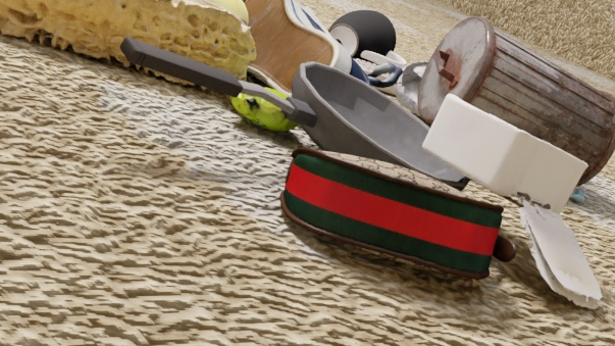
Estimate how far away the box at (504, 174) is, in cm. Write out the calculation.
Edge pixels: (436, 114), (601, 296)
Real size ≈ 19.5 cm
Size in the image = √((601 - 436)² + (296 - 114)²) = 246 px
Focal length ≈ 940 px
Depth = focal length · real size / size in the image = 940 · 19.5 / 246 = 74.5 cm
